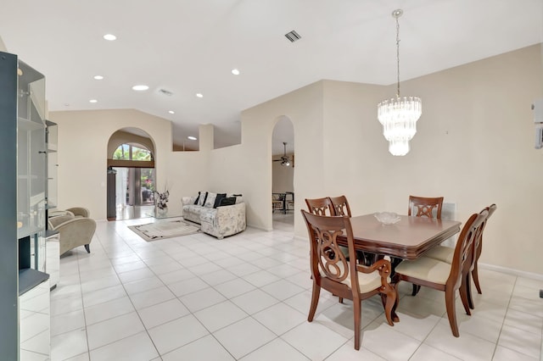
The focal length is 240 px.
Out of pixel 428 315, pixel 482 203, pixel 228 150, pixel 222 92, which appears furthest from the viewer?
pixel 228 150

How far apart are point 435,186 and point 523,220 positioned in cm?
106

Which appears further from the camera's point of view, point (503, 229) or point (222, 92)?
point (222, 92)

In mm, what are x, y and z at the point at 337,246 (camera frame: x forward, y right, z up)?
(1831, 499, -499)

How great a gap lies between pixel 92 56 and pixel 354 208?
5210mm

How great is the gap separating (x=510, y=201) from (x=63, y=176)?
967cm

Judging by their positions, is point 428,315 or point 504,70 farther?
point 504,70

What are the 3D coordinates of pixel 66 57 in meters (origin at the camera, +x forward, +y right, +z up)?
(3.90, -3.31, 1.99)

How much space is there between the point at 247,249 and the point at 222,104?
388cm

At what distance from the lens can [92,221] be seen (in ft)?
13.3

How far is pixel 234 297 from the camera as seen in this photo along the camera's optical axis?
8.53ft

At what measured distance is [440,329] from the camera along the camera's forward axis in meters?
2.01

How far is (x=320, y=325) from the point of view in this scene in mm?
2078

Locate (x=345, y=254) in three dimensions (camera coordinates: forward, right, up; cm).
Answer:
(257, 79, -79)

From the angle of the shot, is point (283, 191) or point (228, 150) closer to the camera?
point (228, 150)

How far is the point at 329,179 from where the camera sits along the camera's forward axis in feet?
14.7

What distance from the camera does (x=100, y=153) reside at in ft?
23.7

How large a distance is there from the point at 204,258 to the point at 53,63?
4122mm

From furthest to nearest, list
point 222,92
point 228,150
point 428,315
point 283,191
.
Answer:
point 283,191 > point 228,150 > point 222,92 > point 428,315

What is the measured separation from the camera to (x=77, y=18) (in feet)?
9.78

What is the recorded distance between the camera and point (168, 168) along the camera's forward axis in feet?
27.2

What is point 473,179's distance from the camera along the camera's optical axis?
3.50 metres

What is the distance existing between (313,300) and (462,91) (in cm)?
373
